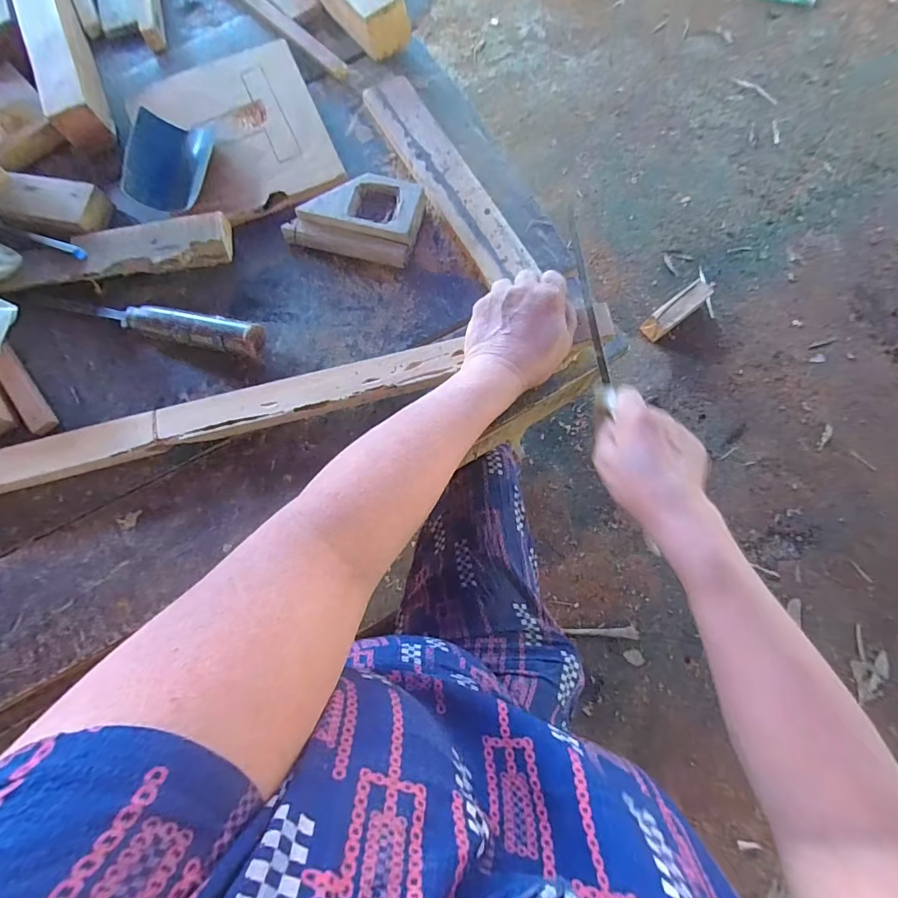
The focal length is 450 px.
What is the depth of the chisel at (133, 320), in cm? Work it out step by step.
Edges: (27, 296), (265, 344)
True span ≈ 22.9 cm
Apparent span = √((265 - 27)² + (344 - 296)²) = 243 px
Depth = focal length × true span / apparent span = 450 × 22.9 / 243 = 42.4 cm
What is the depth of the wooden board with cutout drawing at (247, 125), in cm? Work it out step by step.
Edges: (131, 117), (288, 47)
True span ≈ 17.8 cm
Apparent span = √((288 - 131)² + (117 - 47)²) = 172 px
Depth = focal length × true span / apparent span = 450 × 17.8 / 172 = 46.6 cm
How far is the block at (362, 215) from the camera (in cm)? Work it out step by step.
Edges: (295, 209), (418, 236)
True span ≈ 12.3 cm
Apparent span = √((418 - 295)² + (236 - 209)²) = 126 px
Depth = focal length × true span / apparent span = 450 × 12.3 / 126 = 43.9 cm
